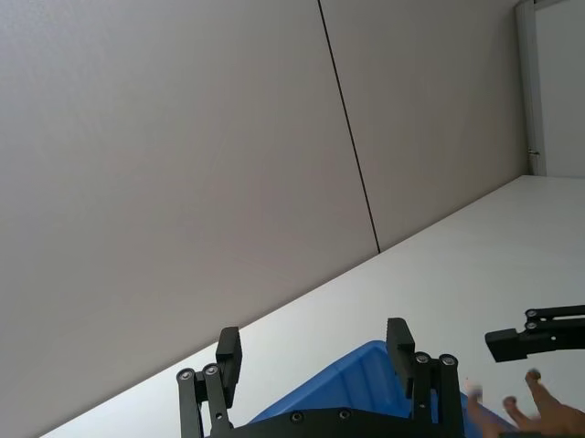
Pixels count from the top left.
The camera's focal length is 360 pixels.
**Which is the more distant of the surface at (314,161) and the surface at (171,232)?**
The surface at (314,161)

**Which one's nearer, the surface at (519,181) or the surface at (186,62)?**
The surface at (186,62)

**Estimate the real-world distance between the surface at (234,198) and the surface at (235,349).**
About 0.376m

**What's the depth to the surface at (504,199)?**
About 0.716m

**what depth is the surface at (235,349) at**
About 0.168m

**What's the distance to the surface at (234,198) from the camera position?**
About 0.529m

